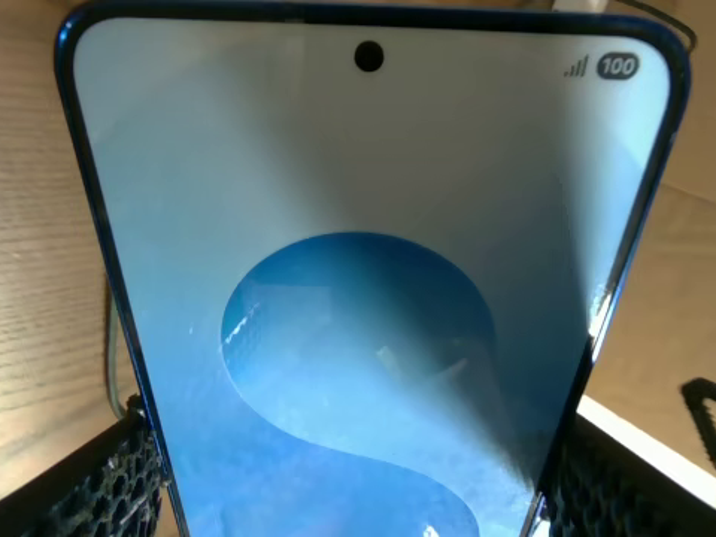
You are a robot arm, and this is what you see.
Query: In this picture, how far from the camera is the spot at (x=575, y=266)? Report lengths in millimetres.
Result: Looks like 66 mm.
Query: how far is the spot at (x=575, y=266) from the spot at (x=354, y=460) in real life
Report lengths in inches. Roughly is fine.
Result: I'd say 2 in.
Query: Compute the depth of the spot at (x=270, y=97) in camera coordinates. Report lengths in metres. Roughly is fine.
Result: 0.06 m, roughly.
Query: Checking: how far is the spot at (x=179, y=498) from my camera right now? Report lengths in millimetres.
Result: It's 91 mm away.
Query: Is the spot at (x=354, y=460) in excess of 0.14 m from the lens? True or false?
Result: False
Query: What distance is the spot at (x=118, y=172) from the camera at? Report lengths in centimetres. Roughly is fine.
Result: The camera is 6 cm from the spot at (x=118, y=172).
